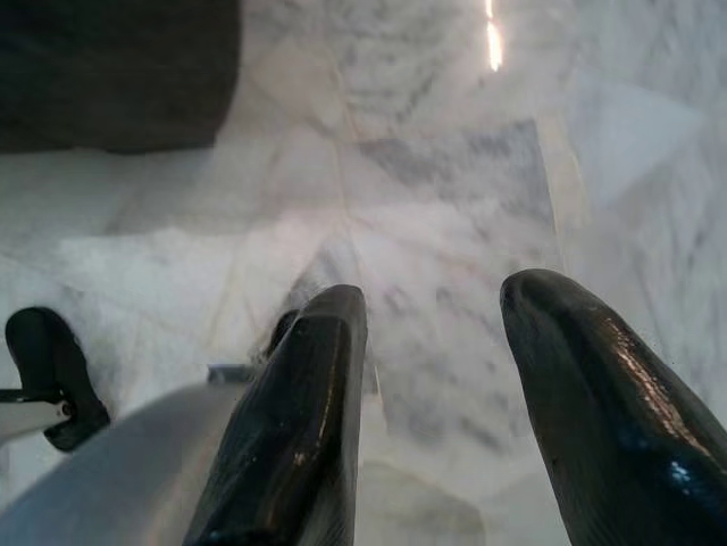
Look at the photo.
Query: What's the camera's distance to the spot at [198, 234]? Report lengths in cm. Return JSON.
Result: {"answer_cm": 62.5}
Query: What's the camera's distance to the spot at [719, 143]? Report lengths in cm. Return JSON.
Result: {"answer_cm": 75.6}
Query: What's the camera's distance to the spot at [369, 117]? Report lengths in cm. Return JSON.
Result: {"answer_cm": 65.9}
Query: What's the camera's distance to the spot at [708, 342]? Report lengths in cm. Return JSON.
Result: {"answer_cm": 73.4}
